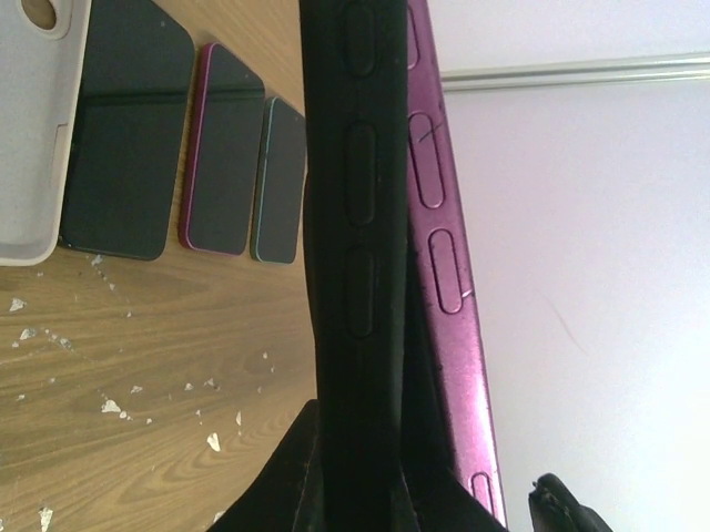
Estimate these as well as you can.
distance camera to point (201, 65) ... 12 inches
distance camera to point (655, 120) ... 27 inches
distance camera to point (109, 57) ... 9 inches
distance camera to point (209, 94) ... 12 inches
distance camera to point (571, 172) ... 28 inches
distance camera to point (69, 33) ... 8 inches
